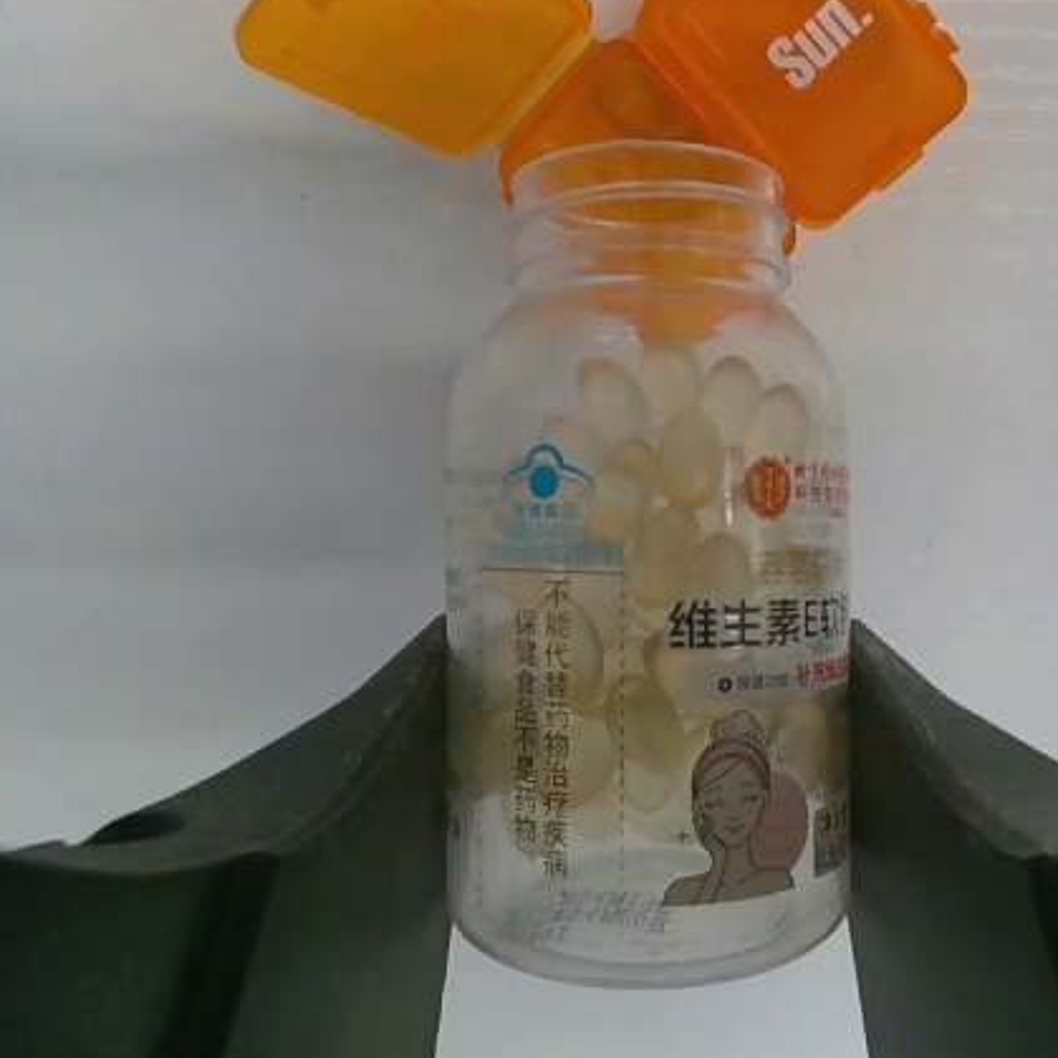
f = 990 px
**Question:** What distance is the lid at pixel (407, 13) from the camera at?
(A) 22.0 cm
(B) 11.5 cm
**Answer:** (B)

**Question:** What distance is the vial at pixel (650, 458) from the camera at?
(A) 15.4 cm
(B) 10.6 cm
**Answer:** (B)

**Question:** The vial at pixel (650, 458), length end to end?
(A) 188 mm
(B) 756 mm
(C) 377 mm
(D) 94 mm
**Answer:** (D)

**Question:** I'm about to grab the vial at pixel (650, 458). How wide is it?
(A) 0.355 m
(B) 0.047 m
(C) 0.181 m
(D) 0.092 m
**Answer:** (B)

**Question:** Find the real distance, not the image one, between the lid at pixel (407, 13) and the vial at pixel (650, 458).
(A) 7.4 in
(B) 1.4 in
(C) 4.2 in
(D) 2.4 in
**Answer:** (D)

